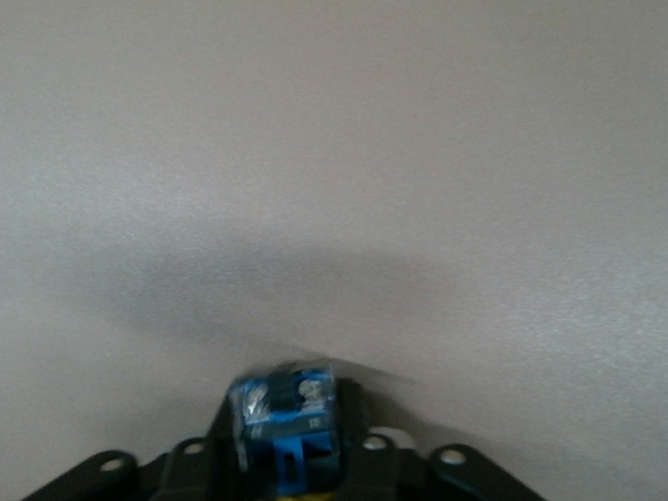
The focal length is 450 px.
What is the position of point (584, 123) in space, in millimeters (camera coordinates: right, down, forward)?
(87, -44, 156)

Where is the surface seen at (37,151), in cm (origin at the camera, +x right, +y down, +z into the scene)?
(-13.8, -4.6, 20.2)

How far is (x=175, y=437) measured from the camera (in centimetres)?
17.1

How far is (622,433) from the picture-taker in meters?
0.142

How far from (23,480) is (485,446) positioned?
18.5 centimetres

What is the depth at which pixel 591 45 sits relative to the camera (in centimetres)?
15.9

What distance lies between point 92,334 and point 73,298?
0.018 metres

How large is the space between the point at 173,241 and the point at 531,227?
0.450 feet

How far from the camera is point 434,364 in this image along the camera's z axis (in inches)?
6.14

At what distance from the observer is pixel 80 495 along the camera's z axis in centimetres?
9.6

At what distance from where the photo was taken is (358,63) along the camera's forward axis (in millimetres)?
176

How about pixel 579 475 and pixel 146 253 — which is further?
pixel 146 253

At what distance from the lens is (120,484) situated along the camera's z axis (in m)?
0.103

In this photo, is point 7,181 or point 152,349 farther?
point 7,181

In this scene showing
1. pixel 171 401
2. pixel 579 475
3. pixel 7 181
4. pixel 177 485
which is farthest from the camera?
pixel 7 181

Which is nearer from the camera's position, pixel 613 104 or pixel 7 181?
pixel 613 104

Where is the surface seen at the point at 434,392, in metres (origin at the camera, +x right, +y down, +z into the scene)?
(0.035, 0.049, 0.155)

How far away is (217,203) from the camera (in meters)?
0.180

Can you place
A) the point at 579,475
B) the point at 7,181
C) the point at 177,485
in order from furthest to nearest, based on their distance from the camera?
1. the point at 7,181
2. the point at 579,475
3. the point at 177,485

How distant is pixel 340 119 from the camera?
174 millimetres

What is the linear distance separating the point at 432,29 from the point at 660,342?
0.135 meters

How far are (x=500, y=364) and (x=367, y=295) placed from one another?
0.051 meters

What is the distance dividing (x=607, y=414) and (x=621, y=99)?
0.106 meters
